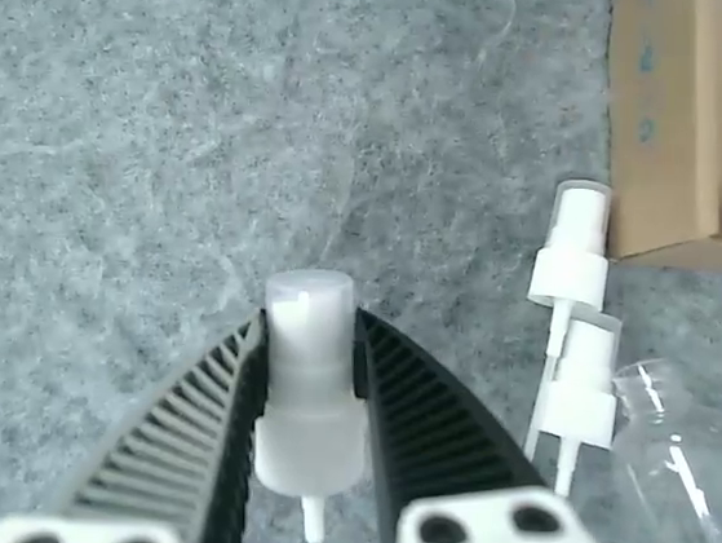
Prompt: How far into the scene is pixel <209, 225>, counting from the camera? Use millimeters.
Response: Roughly 200 mm from the viewpoint.

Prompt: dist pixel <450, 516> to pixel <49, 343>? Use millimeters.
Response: Just about 165 mm.

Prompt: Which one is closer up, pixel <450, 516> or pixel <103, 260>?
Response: The closer one is pixel <450, 516>.

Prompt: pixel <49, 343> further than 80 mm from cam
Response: Yes.

